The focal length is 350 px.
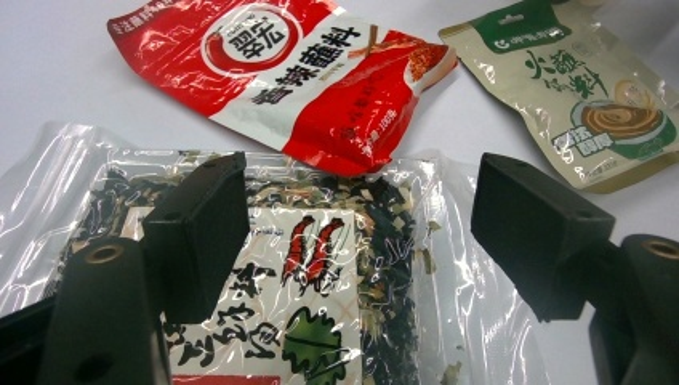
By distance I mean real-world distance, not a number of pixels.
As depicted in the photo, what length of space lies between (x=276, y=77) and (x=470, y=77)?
0.478ft

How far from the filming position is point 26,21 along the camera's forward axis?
266 millimetres

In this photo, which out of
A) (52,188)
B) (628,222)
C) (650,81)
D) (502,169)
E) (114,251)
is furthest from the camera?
(650,81)

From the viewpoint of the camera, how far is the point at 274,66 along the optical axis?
254 mm

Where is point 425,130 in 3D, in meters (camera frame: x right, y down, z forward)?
(0.059, -0.041, 0.234)

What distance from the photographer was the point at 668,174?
22.9cm

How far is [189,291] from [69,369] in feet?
0.096

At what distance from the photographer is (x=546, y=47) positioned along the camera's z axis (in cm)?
27.6

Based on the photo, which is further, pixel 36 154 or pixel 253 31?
pixel 253 31

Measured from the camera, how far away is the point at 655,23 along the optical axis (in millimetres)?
309

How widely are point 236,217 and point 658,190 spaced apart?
0.875ft

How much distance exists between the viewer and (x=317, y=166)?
0.648 ft

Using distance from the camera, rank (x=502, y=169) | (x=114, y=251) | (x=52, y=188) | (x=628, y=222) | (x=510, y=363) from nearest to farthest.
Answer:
(x=114, y=251), (x=502, y=169), (x=510, y=363), (x=52, y=188), (x=628, y=222)

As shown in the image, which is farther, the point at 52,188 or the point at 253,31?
the point at 253,31

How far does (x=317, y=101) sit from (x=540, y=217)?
157 millimetres

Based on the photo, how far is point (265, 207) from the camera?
0.609ft

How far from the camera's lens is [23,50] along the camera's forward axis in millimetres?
250

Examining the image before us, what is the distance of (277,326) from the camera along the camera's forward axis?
15.3cm

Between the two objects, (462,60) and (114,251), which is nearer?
(114,251)

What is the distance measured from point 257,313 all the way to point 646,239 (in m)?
0.139

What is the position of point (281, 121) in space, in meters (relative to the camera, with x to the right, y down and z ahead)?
(-0.035, -0.043, 0.212)

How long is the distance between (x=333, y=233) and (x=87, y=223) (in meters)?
0.127

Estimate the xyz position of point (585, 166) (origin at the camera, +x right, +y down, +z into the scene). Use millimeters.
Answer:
(153, -16, 212)
